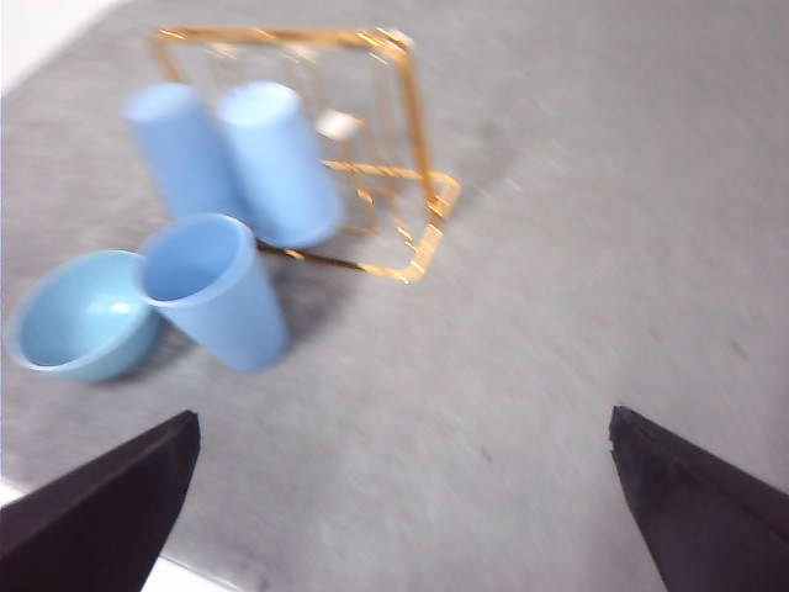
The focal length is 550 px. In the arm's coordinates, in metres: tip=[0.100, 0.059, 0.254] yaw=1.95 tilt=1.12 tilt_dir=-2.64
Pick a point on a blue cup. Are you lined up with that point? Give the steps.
Blue cup: at (185, 280)
Where the gripper would land, going straight down: below the picture
Error right in the picture ≈ -0.201 m
Error up in the picture ≈ 0.221 m
Picture right, in the arm's axes = (cos(yaw), sin(yaw)) = (cos(1.95), sin(1.95)) = (-0.370, 0.929)
Picture up, in the arm's axes = (-sin(yaw), cos(yaw)) = (-0.929, -0.370)
Move = error right · picture right + error up · picture up = -0.201 · (-0.370, 0.929) + 0.221 · (-0.929, -0.370) = (-0.131, -0.268) m
New position = tip + move = (0.100, 0.059) + (-0.131, -0.268) = (-0.031, -0.209) m
Distance to move = √((-0.131)² + (-0.268)²) = 0.298 m
Lined up (within 0.02 m)? 0.298 ≥ 0.02, so no
